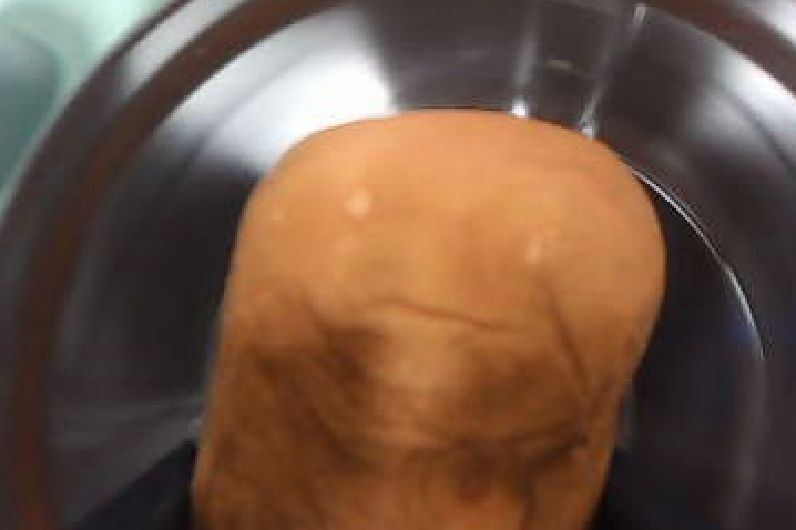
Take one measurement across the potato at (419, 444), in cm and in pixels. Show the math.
Real size ≈ 4.3 cm
Opposite edges: (208, 393), (602, 489)
Apparent size = √((602 - 208)² + (489 - 393)²) = 406 px
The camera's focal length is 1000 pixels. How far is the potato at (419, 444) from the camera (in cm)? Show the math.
Depth = focal length × real size / apparent size = 1000 × 4.3 / 406 = 10.6 cm
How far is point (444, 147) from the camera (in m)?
0.11
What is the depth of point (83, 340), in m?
0.16
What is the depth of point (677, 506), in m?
0.10
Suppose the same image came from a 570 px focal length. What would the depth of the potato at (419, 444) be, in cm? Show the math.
Depth = focal length × real size / apparent size = 570 × 4.3 / 406 = 6.0 cm
